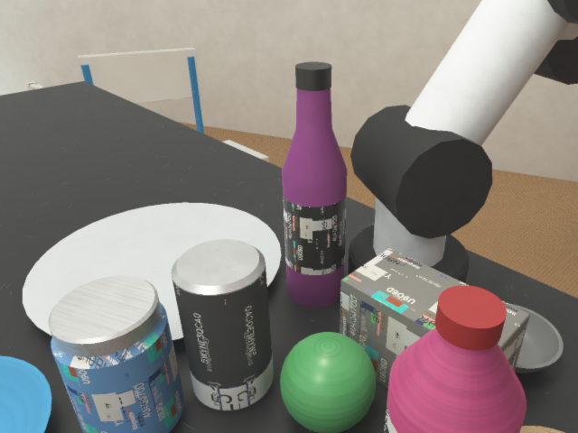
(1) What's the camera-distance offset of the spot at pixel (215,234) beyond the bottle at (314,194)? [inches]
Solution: 7.1
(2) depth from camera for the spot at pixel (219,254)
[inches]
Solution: 13.7
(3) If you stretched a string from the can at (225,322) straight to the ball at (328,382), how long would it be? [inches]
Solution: 3.2
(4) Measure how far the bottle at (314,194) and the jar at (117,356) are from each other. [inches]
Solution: 7.9
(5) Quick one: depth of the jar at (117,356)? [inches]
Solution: 12.0
